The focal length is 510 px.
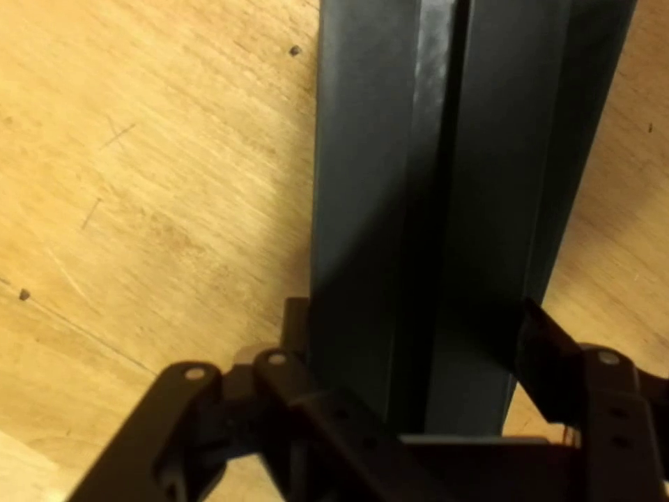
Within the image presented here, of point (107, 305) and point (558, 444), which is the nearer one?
point (558, 444)

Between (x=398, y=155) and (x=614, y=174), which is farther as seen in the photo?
(x=614, y=174)

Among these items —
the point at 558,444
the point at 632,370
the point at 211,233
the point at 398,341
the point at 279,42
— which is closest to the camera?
the point at 558,444

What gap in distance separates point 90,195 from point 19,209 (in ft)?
0.111

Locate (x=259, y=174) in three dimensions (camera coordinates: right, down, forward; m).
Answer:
(-0.032, -0.033, 0.219)

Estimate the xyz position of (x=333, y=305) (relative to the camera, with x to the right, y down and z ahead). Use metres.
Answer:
(0.000, 0.015, 0.146)

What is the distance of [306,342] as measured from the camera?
0.132 meters

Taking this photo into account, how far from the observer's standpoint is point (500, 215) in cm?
14.3

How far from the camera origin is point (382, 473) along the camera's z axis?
0.257 ft

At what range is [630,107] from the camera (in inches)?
8.30

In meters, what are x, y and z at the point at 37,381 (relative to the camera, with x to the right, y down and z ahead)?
(-0.149, 0.065, 0.251)

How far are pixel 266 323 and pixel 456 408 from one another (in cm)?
10.7

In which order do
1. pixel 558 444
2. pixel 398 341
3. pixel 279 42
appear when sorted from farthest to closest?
pixel 279 42 > pixel 398 341 > pixel 558 444

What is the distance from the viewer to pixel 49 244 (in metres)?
0.228

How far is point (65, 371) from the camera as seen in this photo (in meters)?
0.249

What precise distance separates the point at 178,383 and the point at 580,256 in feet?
0.619

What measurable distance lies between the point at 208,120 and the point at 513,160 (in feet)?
0.421

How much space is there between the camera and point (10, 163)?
0.712 ft

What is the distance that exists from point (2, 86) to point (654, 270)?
11.42 inches

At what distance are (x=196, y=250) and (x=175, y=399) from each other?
0.438 ft

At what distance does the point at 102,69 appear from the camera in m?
0.205

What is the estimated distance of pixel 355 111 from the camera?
13.0 cm
